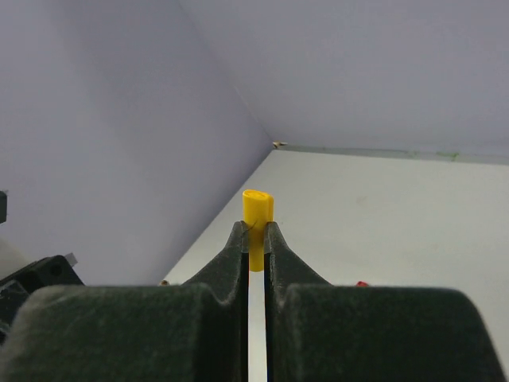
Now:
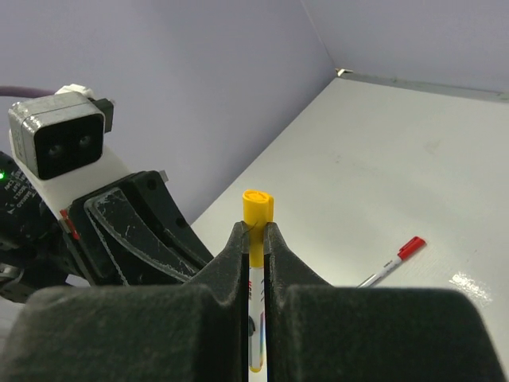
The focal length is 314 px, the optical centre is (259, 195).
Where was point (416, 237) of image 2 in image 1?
[360, 282]
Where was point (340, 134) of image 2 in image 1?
[282, 199]
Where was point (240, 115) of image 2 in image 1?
[186, 189]
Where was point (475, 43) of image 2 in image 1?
[379, 114]
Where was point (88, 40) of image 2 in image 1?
[30, 125]
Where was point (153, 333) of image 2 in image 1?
on the gripper
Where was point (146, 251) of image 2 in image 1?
hidden
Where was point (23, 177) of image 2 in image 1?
out of view
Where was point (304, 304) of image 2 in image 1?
on the gripper
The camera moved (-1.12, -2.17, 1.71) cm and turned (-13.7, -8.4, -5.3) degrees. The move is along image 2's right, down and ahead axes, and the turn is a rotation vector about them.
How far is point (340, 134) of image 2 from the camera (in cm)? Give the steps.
In image 1: (282, 199)
Lens distortion: small
With the camera's turn undone = (282, 199) rotated by (13.7, 8.4, 5.3) degrees = (334, 126)
Shift in y = 126 - 134 = -8 px, too small to triangulate
Estimated depth ≈ 68.2 cm
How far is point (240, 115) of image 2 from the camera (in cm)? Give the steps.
In image 1: (186, 189)
Lens distortion: small
With the camera's turn undone = (186, 189) rotated by (13.7, 8.4, 5.3) degrees = (236, 108)
Shift in y = 108 - 115 = -7 px, too small to triangulate
Estimated depth ≈ 79.1 cm
